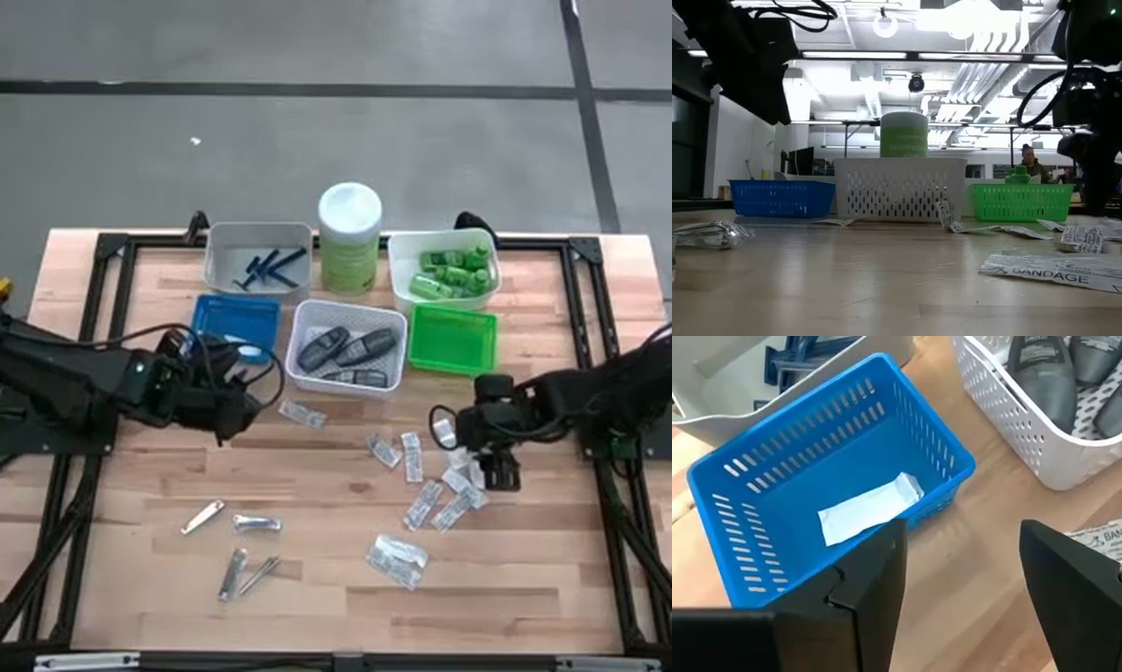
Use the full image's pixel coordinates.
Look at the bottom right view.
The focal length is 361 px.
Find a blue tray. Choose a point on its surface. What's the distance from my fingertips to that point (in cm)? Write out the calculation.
Where the fingertips would meet: pixel (962, 539), depth ~ 11.0 cm
Blue tray: pixel (810, 511), depth ~ 26.7 cm
Forward = object depth - fingertip depth = 26.7 - 11.0 = 15.7 cm
Right of the fingertips ~ -9.8 cm
Down from the fingertips ~ 0.7 cm
Distance = sqrt(forward**2 + right**2 + down**2) = sqrt(15.7**2 + (-9.8)**2 + 0.7**2) = 18.5 cm
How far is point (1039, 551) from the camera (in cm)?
8.7
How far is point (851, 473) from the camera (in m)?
0.28
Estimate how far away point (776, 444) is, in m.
0.25
